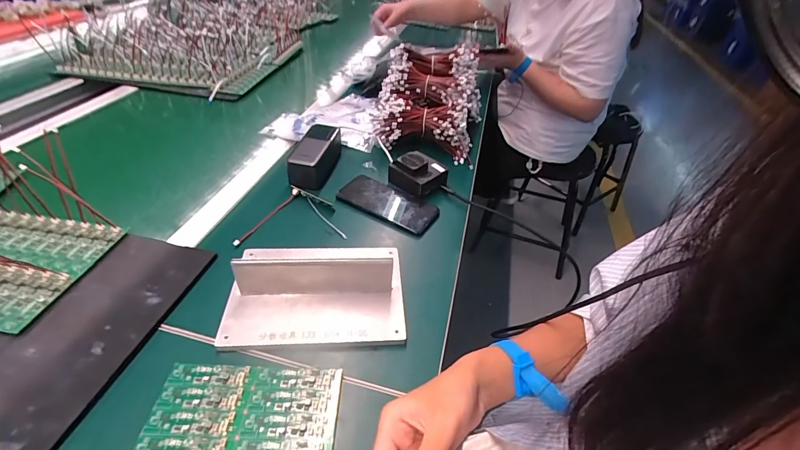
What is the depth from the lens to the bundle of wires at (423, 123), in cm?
70.0
